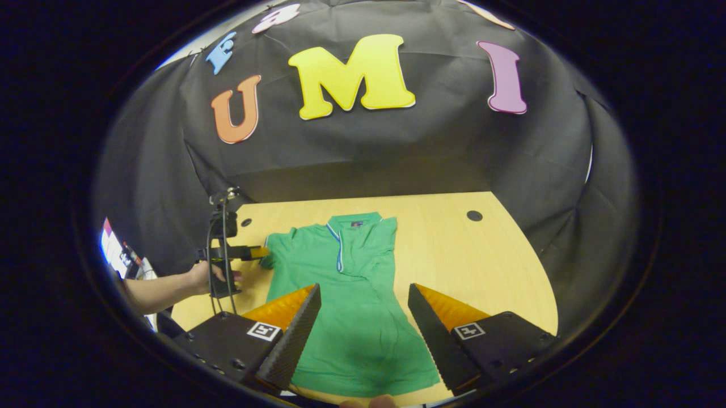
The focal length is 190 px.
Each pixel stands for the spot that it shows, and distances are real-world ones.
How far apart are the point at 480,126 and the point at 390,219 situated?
1.385 feet

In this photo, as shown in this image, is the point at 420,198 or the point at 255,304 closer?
the point at 255,304

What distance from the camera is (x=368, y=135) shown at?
49.2 cm

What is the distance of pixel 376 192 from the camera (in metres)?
0.66

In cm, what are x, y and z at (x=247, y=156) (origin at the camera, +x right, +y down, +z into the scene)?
(-47.0, -23.9, 59.0)

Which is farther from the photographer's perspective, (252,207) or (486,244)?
(252,207)

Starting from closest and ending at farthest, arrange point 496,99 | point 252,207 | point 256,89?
point 496,99 < point 256,89 < point 252,207

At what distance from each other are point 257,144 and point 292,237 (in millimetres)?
415

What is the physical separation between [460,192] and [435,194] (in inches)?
4.22

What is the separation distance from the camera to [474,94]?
330mm

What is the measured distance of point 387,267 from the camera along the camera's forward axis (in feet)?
1.30

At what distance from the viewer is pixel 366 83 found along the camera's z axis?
0.38 m

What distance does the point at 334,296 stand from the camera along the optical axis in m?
0.34

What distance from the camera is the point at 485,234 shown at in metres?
0.43

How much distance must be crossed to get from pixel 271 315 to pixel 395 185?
0.59 meters

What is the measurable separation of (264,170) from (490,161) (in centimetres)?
83.0

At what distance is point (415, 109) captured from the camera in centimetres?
41.3

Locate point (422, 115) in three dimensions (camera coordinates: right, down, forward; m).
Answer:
(0.159, -0.289, 0.421)

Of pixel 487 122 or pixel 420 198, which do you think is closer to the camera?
pixel 487 122

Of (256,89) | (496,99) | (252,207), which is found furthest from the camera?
(252,207)

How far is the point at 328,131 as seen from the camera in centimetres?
50.1

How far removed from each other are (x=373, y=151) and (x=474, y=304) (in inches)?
20.80

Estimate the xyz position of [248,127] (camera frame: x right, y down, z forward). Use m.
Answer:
(-0.430, -0.344, 0.510)
